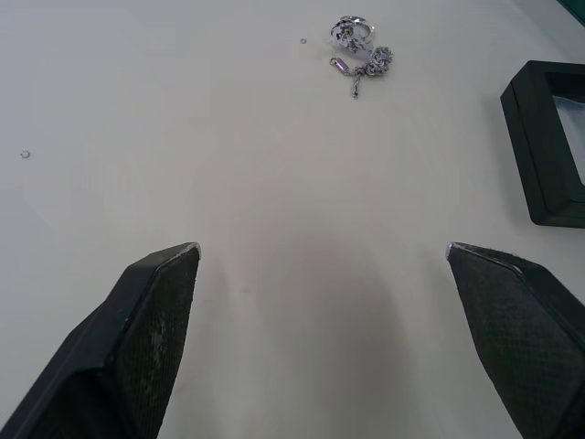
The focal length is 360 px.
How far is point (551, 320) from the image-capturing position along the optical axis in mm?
61

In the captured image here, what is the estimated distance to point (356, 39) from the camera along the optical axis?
0.598 ft

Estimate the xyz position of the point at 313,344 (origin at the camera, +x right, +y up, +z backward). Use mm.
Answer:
(7, -40, -114)

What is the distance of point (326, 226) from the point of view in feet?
0.44

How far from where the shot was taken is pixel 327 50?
0.592 feet

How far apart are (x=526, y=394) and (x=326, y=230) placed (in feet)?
0.26

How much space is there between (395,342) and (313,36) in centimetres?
15.2

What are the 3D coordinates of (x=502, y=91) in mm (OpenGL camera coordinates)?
(100, 60, -170)

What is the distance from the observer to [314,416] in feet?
0.34

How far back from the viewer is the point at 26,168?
14.4cm

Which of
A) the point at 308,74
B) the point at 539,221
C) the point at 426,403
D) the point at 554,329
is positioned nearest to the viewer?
the point at 554,329

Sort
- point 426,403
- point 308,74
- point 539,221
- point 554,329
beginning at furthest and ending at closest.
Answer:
point 308,74 → point 539,221 → point 426,403 → point 554,329

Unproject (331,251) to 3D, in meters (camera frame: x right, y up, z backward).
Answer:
(0.014, -0.012, -0.129)

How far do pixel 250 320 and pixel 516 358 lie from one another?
7.5cm

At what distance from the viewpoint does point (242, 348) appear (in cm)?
11.3

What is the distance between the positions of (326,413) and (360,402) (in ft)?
0.04

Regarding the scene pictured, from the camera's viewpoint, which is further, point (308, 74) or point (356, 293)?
point (308, 74)

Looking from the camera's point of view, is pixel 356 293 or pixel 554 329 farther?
pixel 356 293

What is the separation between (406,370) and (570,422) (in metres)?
0.05

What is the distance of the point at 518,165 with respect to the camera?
14.8cm

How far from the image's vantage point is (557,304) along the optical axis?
63 millimetres

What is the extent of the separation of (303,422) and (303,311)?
0.107ft

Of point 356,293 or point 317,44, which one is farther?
point 317,44
